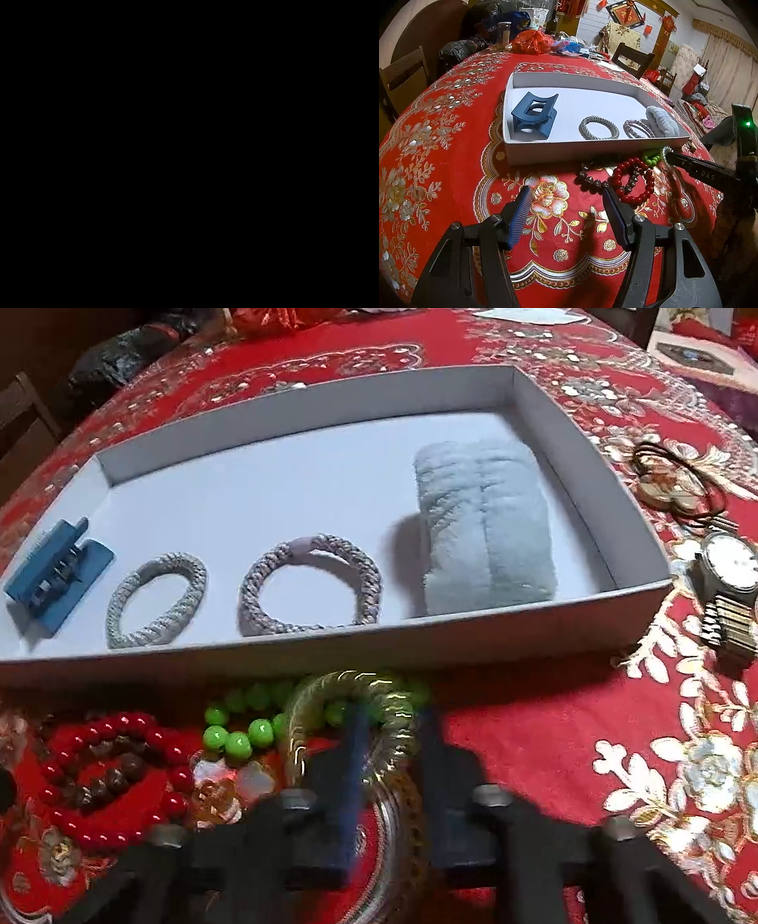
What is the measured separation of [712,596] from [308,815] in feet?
0.572

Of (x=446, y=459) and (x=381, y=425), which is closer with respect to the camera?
(x=446, y=459)

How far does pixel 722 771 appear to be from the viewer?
0.099 metres

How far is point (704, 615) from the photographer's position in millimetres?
136

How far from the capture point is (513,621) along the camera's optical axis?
0.119 meters

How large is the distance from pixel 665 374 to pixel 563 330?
0.178m

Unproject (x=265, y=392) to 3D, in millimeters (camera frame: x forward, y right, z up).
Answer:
(369, -115, 224)

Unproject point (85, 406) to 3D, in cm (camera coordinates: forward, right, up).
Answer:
(69.9, -67.5, 47.8)

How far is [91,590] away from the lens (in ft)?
0.681

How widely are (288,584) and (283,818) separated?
0.400 feet

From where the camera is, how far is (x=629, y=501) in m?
0.136

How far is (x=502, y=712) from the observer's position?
0.431 ft

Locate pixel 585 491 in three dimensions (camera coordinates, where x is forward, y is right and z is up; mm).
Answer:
(174, 97, 58)

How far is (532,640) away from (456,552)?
38 mm

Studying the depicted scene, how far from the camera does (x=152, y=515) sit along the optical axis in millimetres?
246

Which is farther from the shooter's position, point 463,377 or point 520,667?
point 463,377

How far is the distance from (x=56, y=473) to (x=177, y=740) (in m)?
0.469

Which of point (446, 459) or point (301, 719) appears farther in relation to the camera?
point (446, 459)

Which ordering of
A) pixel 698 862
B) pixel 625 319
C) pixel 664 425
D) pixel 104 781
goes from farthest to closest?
pixel 625 319
pixel 664 425
pixel 104 781
pixel 698 862

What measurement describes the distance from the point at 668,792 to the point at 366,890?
98 mm

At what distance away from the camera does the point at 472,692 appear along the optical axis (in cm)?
13.8

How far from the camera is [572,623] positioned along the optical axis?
12.2 centimetres

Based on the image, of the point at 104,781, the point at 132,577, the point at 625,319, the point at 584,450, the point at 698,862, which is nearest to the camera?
the point at 698,862
